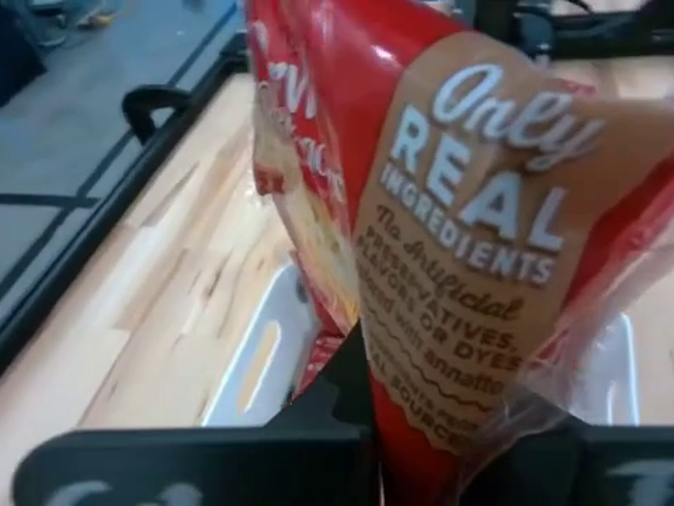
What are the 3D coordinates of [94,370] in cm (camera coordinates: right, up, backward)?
(-20.8, -10.1, -39.5)

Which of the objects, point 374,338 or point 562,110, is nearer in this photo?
point 562,110

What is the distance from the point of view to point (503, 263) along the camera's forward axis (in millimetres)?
52

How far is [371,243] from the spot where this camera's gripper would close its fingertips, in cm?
5.0

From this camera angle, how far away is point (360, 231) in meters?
0.066

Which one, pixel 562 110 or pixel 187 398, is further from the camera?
pixel 187 398

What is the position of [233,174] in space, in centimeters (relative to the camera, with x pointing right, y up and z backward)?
(-12.4, 9.4, -55.2)

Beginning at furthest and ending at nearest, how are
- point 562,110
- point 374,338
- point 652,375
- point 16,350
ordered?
1. point 16,350
2. point 652,375
3. point 374,338
4. point 562,110

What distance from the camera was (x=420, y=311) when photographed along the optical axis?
0.060 metres

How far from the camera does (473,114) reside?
0.049 meters

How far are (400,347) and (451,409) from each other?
1.1 centimetres

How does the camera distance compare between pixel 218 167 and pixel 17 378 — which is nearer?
pixel 17 378

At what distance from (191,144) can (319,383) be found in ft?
2.001

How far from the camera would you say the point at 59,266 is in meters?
0.465

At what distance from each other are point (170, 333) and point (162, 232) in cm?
14.1

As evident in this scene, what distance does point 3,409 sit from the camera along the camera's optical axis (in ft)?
1.266

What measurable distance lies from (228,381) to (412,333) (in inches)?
12.73

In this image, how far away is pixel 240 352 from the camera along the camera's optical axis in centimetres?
37.4

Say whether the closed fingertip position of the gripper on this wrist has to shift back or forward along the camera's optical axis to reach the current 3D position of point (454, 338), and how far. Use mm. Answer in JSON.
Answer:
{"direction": "back", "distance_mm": 51}

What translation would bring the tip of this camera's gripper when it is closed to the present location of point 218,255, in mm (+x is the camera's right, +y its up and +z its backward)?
(-132, 18, -350)

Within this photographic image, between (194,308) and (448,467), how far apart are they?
1.252ft

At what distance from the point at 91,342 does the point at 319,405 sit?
1.374ft

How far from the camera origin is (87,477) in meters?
0.037

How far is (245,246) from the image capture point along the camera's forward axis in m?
0.460

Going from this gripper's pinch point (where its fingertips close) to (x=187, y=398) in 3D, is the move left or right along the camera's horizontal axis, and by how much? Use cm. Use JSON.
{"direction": "left", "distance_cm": 13.0}

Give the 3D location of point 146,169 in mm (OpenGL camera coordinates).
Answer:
(-234, 103, -566)

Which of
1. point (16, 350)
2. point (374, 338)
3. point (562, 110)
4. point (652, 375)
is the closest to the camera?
point (562, 110)
